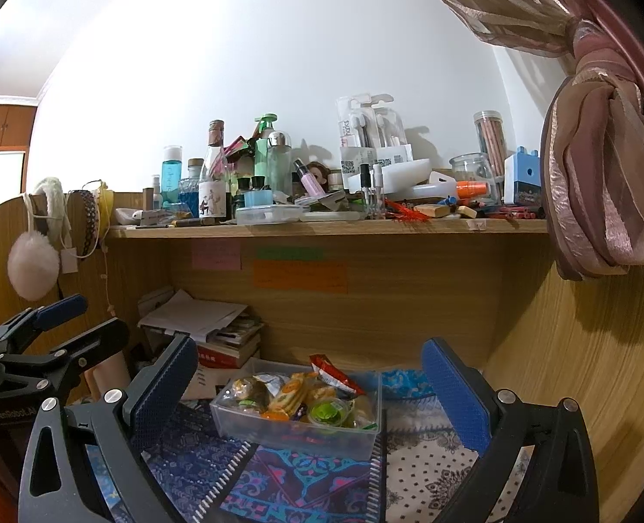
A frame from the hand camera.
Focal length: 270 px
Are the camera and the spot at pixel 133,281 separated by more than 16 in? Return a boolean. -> True
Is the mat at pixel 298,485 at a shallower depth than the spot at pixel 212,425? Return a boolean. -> True
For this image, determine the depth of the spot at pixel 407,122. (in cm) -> 45.5 cm, roughly.
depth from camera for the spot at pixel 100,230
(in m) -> Roughly 0.380 m.
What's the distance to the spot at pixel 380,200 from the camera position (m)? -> 0.294 m.
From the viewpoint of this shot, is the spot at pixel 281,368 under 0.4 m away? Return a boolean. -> False
